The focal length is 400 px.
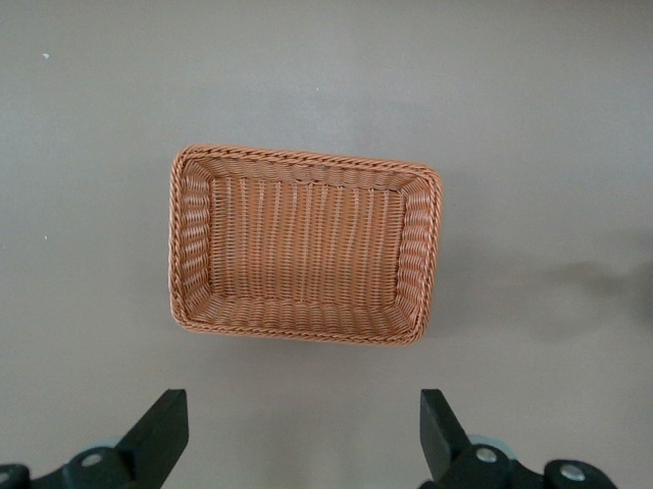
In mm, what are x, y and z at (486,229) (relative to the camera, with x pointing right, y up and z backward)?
(228, 28, -574)

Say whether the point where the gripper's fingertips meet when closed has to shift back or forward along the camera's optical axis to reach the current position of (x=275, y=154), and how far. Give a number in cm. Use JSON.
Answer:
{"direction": "forward", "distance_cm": 32.7}

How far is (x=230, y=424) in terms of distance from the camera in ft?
1.997

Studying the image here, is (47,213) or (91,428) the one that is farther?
(91,428)

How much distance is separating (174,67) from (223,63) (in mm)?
66

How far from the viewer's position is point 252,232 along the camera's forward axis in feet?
1.844

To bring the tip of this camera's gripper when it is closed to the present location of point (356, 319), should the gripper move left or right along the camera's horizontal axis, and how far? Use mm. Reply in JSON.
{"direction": "right", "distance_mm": 48}

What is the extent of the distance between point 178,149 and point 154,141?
0.109 feet

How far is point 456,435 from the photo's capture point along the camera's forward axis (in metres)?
0.116

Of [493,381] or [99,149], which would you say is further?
[493,381]

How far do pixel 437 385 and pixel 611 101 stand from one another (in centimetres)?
48.2

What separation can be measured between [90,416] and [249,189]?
0.428 m

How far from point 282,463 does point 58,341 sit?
0.386m

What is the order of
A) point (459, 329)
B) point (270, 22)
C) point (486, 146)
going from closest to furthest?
point (270, 22) → point (486, 146) → point (459, 329)

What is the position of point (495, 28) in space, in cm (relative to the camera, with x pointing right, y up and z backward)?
(22.4, 29.9, -53.0)

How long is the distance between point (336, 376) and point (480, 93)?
18.07 inches

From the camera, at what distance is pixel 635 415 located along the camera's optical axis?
0.631m

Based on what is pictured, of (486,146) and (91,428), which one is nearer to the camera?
(486,146)

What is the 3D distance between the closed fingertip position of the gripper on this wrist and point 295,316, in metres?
0.396

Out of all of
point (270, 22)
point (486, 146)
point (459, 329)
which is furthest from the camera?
point (459, 329)

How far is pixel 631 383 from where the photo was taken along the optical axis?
62.1cm

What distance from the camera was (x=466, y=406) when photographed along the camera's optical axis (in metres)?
0.617

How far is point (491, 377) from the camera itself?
24.06 inches

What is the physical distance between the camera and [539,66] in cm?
54.0

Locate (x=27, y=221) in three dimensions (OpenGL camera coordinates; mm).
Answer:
(-425, 39, -551)

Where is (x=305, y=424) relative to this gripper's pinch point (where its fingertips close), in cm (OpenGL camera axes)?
(-2.7, -21.1, -44.8)

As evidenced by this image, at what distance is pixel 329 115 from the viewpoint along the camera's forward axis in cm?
54.2
